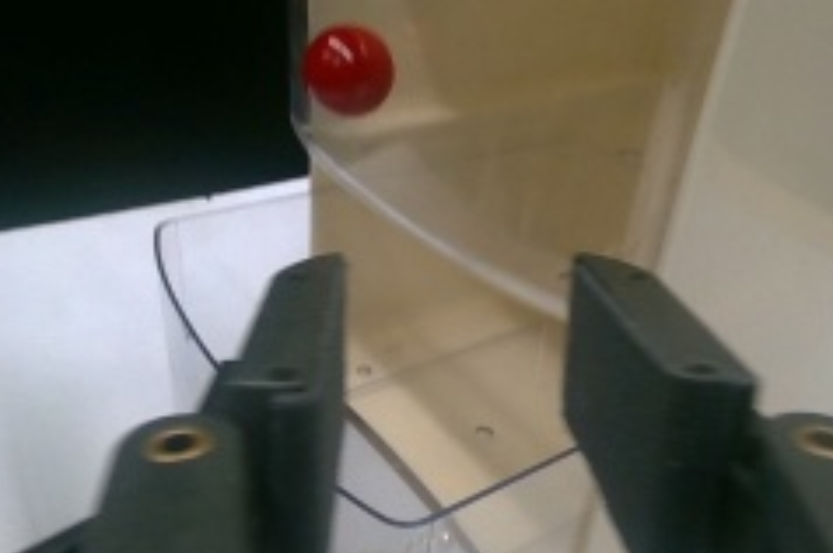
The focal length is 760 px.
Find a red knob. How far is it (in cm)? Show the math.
Position in the image: (348, 61)
Edges: (315, 37), (380, 101)
Size in the image = sqrt((380 - 315)^2 + (101 - 37)^2) = 91 px
Actual size ≈ 1.7 cm
Distance = focal length * actual size / size in the image = 760 * 1.7 / 91 = 14.2 cm
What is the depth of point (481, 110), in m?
0.140
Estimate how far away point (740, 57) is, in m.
0.110
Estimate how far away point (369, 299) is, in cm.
26.1
